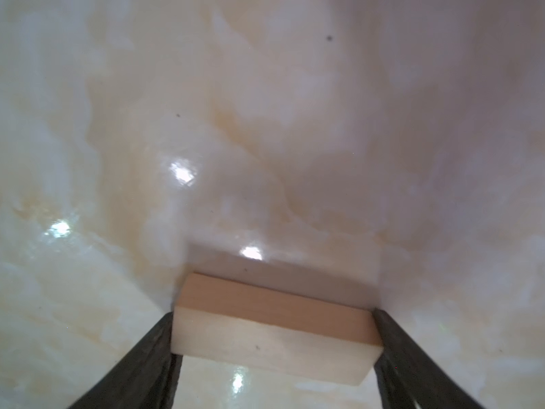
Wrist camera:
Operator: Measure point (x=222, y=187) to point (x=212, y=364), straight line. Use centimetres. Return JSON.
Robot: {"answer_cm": 8.4}
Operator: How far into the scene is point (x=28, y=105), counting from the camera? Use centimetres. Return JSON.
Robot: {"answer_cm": 6.4}
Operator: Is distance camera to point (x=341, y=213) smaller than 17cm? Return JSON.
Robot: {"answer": true}
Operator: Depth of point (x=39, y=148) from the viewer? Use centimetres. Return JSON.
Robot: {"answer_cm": 6.9}
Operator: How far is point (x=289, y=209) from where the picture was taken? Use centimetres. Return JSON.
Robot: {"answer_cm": 7.6}
